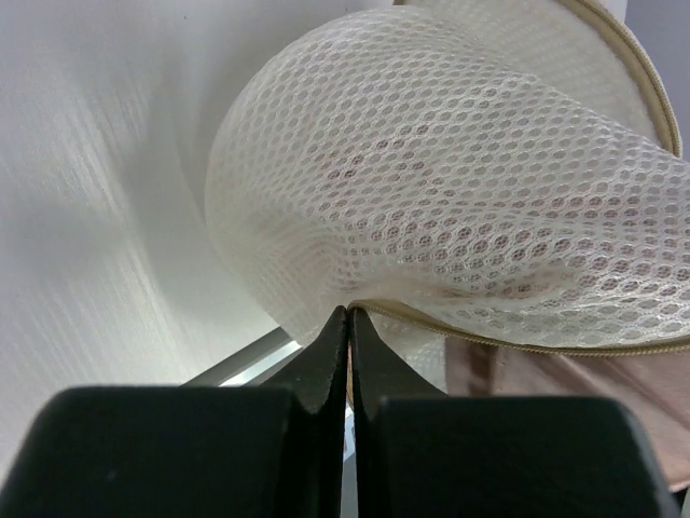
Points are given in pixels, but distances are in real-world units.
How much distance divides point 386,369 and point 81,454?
0.065 m

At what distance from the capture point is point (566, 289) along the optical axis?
0.357 feet

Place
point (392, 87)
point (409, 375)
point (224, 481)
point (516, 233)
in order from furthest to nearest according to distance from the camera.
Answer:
1. point (392, 87)
2. point (516, 233)
3. point (409, 375)
4. point (224, 481)

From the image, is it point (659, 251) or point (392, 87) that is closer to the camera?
point (659, 251)

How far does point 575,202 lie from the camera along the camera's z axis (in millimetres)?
115

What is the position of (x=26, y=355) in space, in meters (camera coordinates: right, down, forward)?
(-0.125, 0.036, 0.161)

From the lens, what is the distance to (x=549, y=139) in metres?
0.124

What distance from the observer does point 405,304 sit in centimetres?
13.3

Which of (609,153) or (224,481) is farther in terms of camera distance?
(609,153)

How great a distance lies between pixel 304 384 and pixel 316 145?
3.58 inches

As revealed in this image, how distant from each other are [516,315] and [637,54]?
0.108 metres

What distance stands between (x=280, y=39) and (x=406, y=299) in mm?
149

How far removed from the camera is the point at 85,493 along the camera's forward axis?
0.030 metres

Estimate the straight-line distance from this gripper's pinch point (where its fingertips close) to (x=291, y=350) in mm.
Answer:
120

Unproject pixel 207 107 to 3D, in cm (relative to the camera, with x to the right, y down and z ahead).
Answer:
(-6.4, -6.8, 18.6)

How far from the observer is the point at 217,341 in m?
0.221

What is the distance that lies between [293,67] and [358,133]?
1.49 inches

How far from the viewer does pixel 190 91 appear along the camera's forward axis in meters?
0.179

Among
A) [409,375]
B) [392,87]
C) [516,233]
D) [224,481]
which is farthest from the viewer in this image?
[392,87]

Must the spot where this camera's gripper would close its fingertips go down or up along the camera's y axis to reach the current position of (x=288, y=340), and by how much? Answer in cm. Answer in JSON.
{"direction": "down", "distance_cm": 2.9}

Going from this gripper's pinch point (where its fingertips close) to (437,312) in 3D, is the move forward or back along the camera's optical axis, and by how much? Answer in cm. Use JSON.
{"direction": "back", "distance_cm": 2.3}

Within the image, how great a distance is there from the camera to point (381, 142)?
13.9cm

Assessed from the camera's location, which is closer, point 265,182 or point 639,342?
point 639,342

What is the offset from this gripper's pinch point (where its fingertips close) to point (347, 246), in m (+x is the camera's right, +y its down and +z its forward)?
(0.001, -0.023, -0.011)

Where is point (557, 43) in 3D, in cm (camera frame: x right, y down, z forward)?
(7.3, -7.7, 14.8)

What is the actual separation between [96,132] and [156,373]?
0.111 metres

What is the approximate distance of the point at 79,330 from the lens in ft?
0.564
